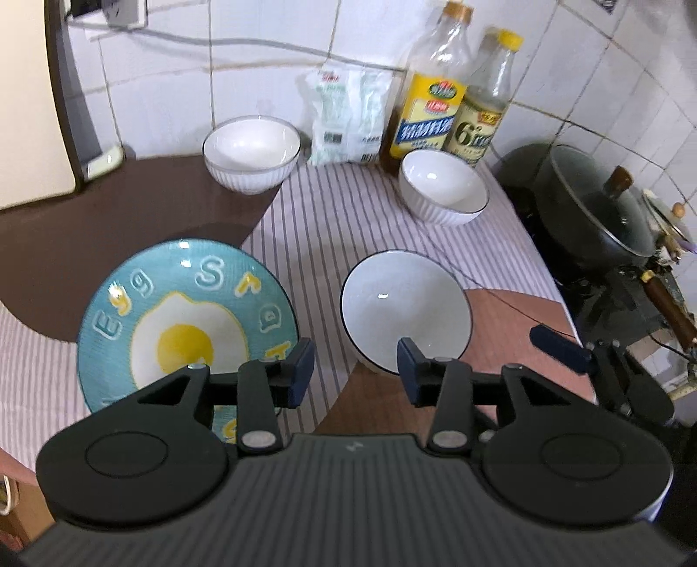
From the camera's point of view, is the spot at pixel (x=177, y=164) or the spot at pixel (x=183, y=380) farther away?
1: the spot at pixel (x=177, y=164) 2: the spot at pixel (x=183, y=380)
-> 1
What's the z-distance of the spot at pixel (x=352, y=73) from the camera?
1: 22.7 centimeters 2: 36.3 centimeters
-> 2
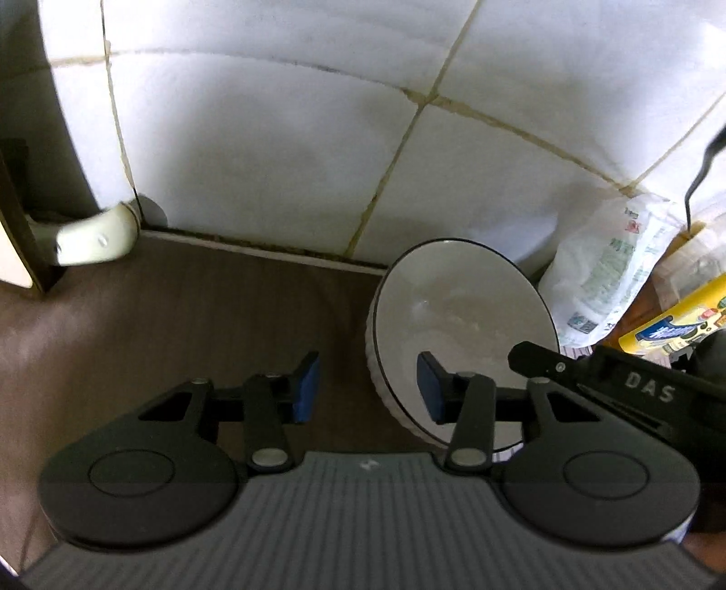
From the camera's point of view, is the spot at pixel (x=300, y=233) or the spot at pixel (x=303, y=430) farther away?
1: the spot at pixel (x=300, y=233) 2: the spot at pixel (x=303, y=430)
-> 1
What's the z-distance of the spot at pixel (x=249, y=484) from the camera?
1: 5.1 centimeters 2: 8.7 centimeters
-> 1
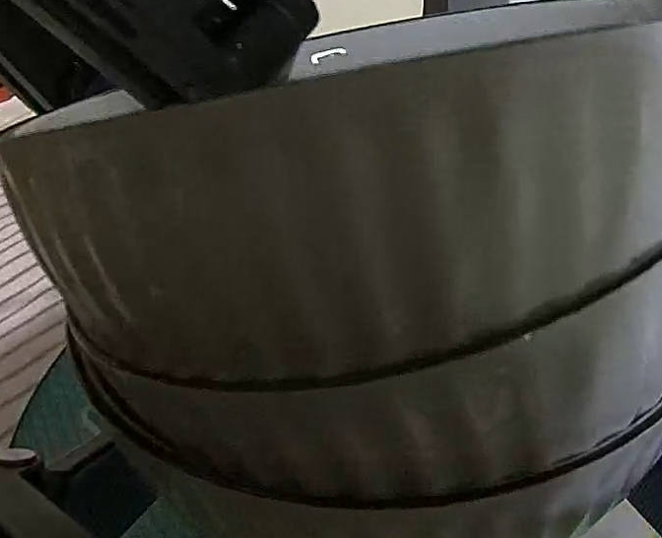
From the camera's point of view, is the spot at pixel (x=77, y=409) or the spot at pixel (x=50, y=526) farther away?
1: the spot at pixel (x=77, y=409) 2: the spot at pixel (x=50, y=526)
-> 1
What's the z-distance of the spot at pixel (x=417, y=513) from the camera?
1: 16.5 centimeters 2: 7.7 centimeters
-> 2
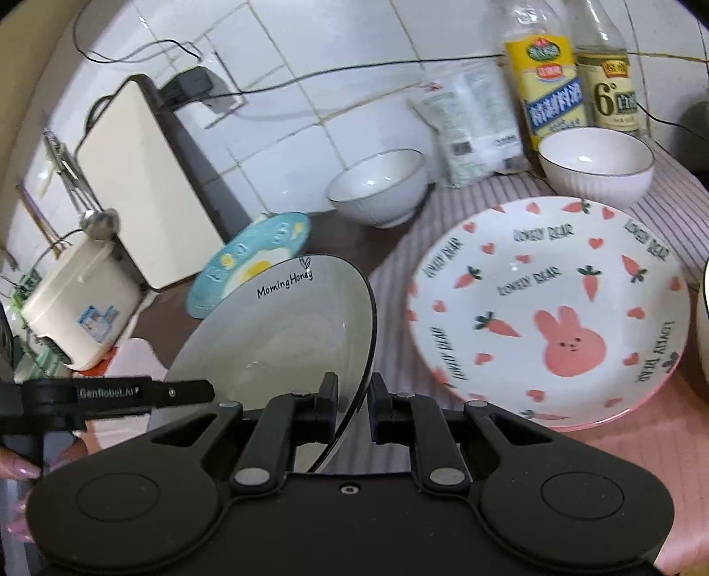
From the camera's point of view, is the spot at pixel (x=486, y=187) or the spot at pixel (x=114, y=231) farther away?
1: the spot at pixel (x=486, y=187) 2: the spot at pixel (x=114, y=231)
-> 2
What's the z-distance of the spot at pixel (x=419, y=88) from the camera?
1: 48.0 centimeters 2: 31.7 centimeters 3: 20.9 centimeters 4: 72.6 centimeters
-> 2
